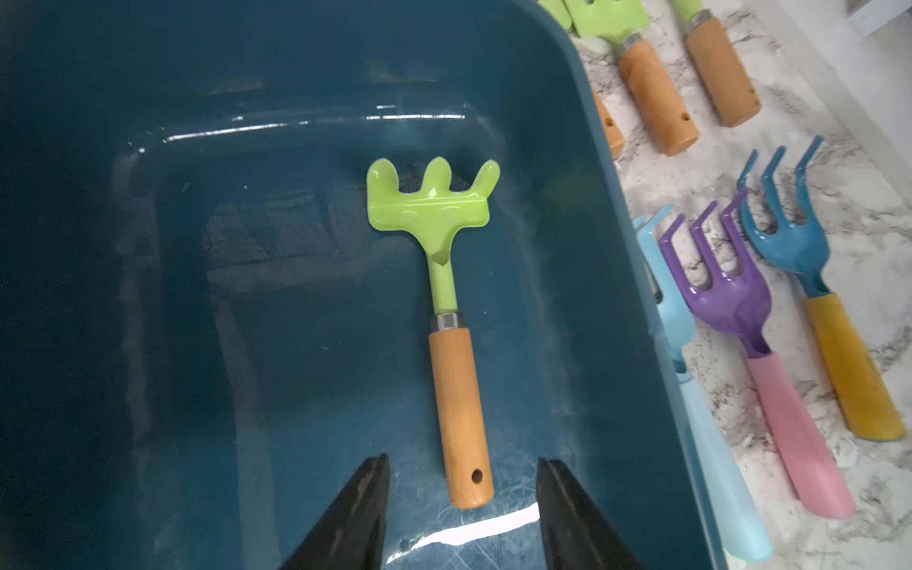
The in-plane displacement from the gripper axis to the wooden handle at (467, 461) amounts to 0.3cm right and 5.2cm down.
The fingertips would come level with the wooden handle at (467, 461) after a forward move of 4.2cm.
